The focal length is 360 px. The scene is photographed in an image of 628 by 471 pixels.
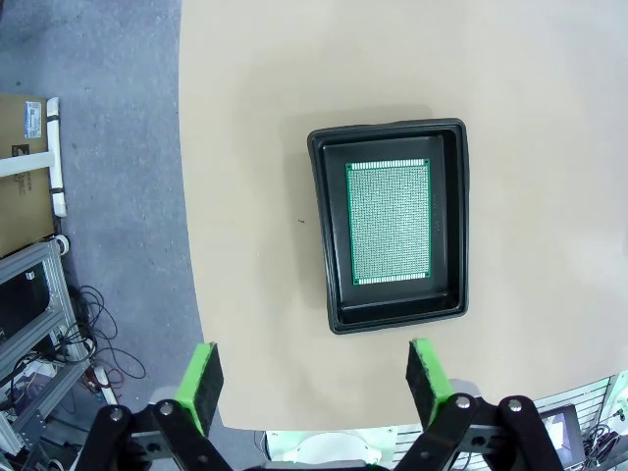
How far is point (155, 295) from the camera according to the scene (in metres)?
1.304

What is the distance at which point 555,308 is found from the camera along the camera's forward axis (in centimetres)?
36.1

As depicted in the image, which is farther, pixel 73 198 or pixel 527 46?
pixel 73 198

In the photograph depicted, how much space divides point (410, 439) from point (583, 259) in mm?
461

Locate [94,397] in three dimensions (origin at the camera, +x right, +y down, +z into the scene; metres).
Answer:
(-1.174, 0.846, 1.498)

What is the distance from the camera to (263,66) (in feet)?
0.949

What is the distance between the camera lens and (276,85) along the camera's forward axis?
295 millimetres

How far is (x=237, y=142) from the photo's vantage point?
309 mm

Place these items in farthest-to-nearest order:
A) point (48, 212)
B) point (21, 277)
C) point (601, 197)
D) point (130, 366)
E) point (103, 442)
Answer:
1. point (130, 366)
2. point (48, 212)
3. point (21, 277)
4. point (601, 197)
5. point (103, 442)

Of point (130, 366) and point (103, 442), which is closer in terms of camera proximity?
point (103, 442)

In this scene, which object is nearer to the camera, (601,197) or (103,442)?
(103,442)

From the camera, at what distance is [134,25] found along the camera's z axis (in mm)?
1007

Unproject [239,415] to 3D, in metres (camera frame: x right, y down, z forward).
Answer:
(-0.093, 0.221, 0.400)

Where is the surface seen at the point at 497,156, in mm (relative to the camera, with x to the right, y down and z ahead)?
(181, -83, 311)

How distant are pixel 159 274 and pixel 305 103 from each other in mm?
1171

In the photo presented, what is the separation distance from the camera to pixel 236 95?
29.7 centimetres

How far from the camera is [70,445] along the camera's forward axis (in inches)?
64.39

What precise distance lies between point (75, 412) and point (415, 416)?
2.068 meters

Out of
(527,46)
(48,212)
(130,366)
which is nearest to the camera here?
(527,46)

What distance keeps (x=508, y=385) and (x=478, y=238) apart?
0.728 feet

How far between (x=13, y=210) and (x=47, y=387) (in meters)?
0.697

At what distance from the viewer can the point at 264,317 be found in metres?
0.359

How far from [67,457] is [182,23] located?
7.564 ft
